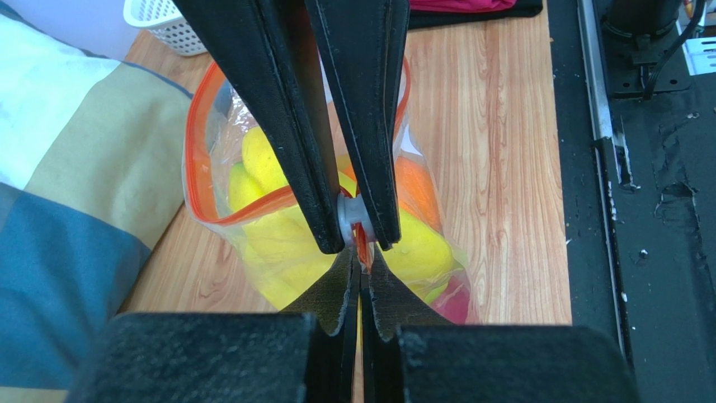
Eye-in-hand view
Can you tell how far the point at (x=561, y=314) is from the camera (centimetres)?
Somewhere near 30.8 cm.
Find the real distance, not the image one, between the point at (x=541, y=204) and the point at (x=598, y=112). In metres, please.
About 0.123 m.
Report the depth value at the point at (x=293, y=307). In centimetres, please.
8.3 cm.
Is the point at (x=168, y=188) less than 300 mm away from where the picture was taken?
no
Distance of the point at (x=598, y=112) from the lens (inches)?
14.8 in or so.
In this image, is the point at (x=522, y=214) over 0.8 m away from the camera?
no
